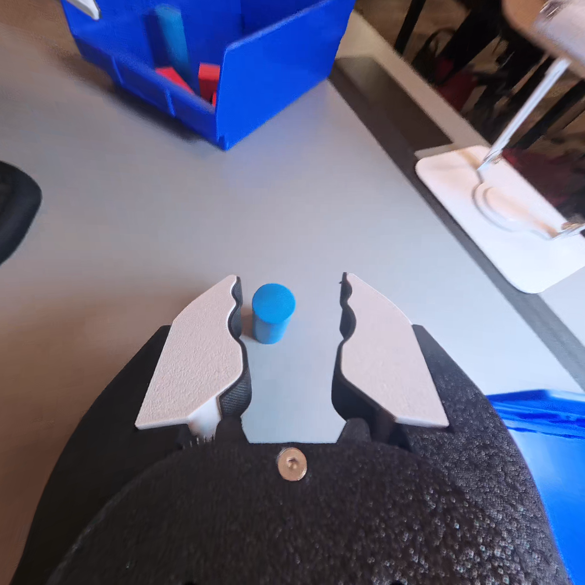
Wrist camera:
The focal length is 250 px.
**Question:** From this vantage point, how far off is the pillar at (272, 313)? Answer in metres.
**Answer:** approx. 0.162 metres

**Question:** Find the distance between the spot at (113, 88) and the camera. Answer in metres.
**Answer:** approx. 0.319 metres

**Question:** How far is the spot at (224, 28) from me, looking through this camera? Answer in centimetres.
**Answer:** approx. 40.7 centimetres

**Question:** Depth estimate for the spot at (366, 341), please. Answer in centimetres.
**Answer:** approx. 8.4 centimetres

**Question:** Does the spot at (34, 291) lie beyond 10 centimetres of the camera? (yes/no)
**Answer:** yes

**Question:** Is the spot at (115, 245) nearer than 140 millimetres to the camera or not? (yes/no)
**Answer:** no

